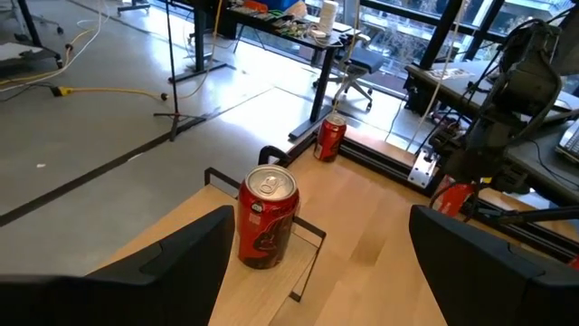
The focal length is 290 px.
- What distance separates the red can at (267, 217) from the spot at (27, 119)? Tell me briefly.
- Around 2.6 m.
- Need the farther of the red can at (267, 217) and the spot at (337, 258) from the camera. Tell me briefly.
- the spot at (337, 258)
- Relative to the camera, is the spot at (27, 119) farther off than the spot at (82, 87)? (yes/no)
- No
